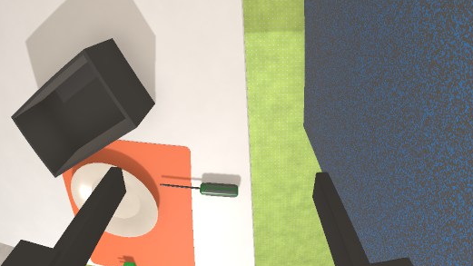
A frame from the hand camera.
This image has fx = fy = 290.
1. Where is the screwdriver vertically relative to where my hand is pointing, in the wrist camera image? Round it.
Down by 22 cm.
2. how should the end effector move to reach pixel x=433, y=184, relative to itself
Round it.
Right by 27 cm / down by 14 cm / forward by 17 cm.
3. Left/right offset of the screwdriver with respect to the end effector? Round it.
Left by 4 cm.
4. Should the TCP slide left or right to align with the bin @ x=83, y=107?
Left.
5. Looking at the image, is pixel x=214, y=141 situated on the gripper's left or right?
Left.
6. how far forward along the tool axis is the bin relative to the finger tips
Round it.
32 cm.
